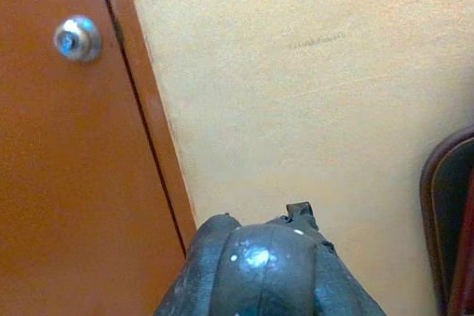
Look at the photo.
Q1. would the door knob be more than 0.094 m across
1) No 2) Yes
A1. 1

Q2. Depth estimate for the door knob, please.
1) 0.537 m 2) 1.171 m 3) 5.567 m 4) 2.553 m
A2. 1

